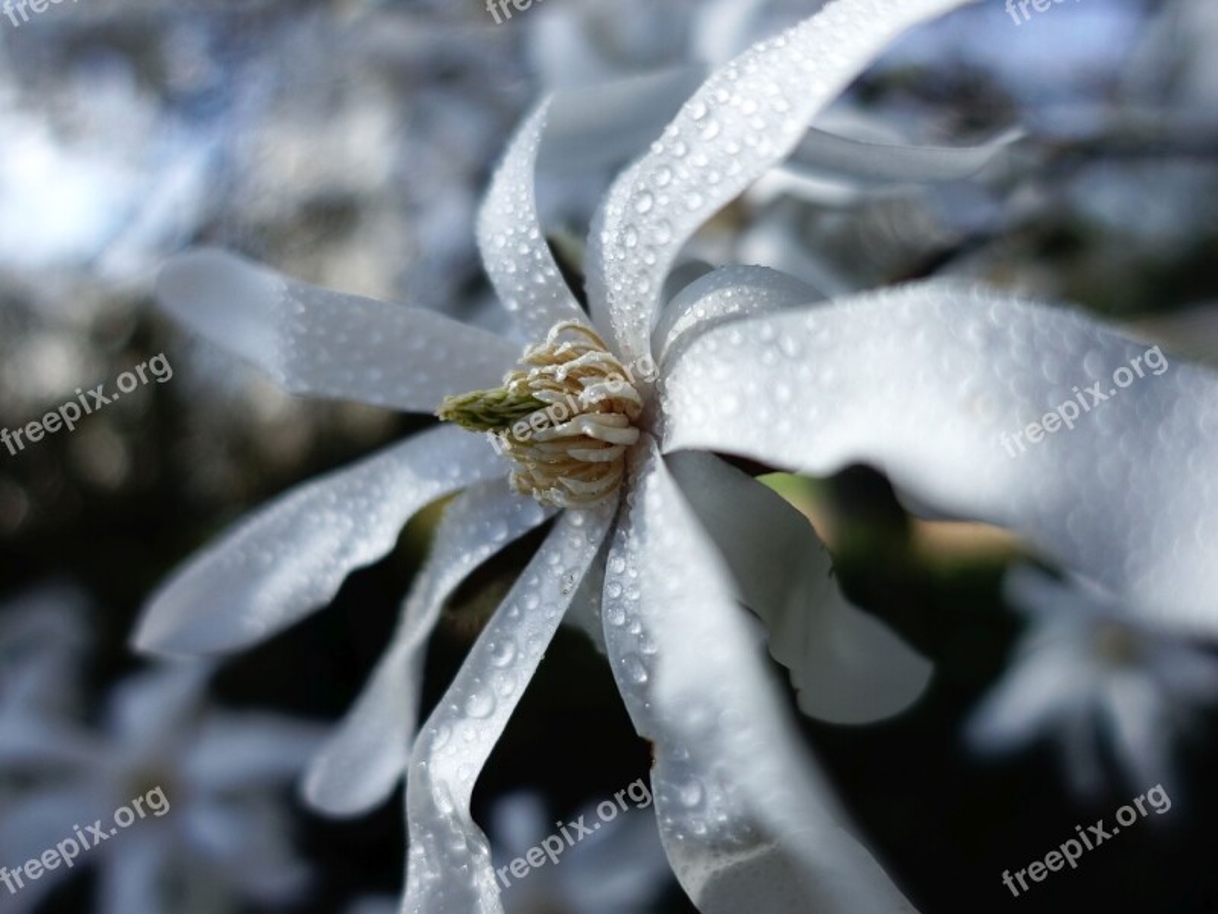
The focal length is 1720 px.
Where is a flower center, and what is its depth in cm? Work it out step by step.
Location: (559, 418)
Edges: (521, 357), (611, 494)
Size in pixels = sqrt((611 - 521)^2 + (494 - 357)^2) = 164 px
Actual size ≈ 1.3 cm
Distance from the camera = focal length * actual size / size in pixels = 1720 * 1.3 / 164 = 13.6 cm
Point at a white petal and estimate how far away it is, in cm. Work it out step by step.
Location: (306, 546)
Edges: (142, 649), (480, 439)
Size in pixels = sqrt((480 - 142)^2 + (649 - 439)^2) = 398 px
Actual size ≈ 3.5 cm
Distance from the camera = focal length * actual size / size in pixels = 1720 * 3.5 / 398 = 15.1 cm
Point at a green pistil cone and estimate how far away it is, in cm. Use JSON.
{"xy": [487, 410], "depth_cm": 13.3}
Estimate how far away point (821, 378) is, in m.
0.114
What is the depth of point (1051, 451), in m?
0.105
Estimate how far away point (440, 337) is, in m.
0.144
